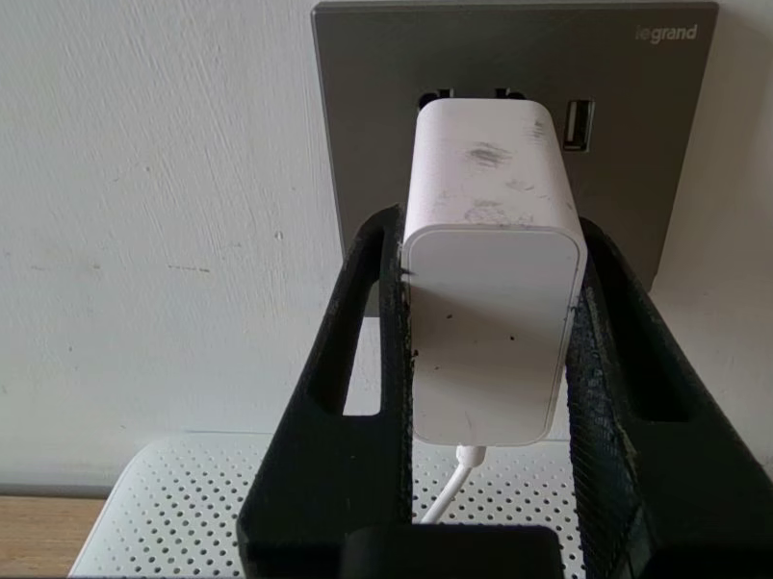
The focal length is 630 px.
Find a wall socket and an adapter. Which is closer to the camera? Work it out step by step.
Wall socket: at (513, 57), depth ≈ 12.9 cm
Adapter: at (493, 287), depth ≈ 10.4 cm
Depths: 10.4 < 12.9
Closer to the camera: adapter
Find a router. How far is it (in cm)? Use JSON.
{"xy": [195, 509], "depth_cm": 20.2}
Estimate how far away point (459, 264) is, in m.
0.101
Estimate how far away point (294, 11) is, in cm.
13.6
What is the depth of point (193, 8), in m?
0.137
